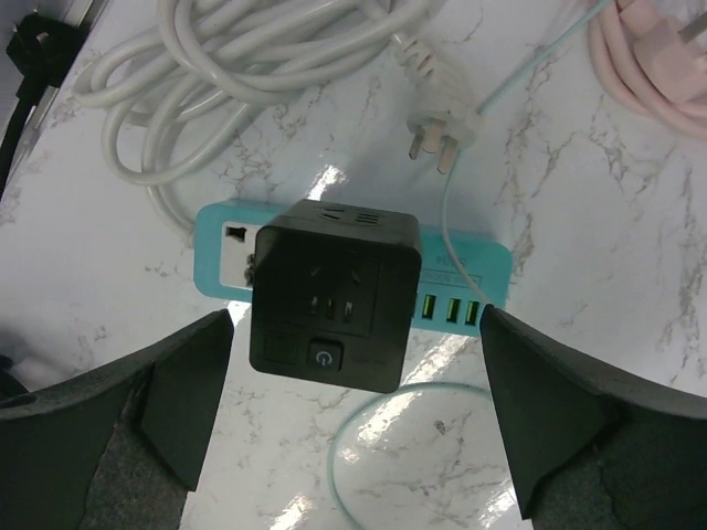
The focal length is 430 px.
### I want to know how far pixel [80, 480] is from the camera. Report lengths in millimeters. Reply in plain English.
The camera is 69 millimetres from pixel [80, 480].

### Calculate the distance from pixel [80, 480] to pixel [41, 438]. Report lengths in millimeters. Reply in plain English.
That's roughly 13 millimetres.

### I'd like the distance from the camera to pixel [620, 442]. Report lengths in millimeters. Reply in plain English.
It's about 71 millimetres away.

